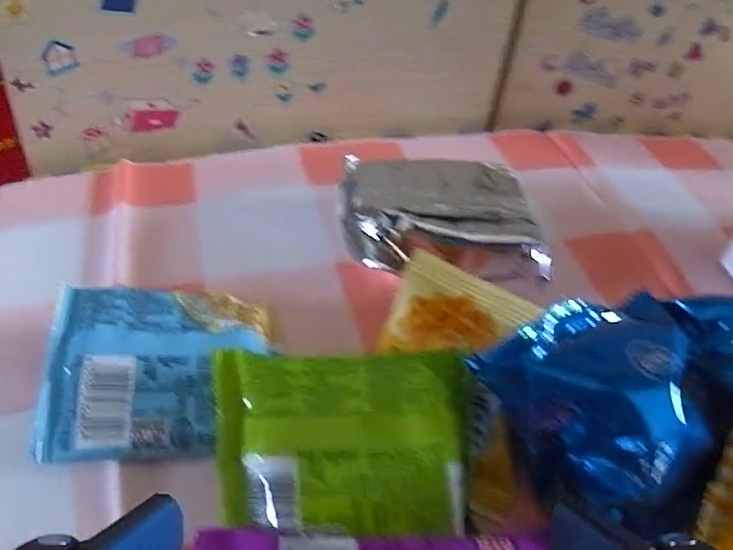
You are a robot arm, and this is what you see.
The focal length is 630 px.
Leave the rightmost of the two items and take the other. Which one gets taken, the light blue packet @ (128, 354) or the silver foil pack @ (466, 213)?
the light blue packet
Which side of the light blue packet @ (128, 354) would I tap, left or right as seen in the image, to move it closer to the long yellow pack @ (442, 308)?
left
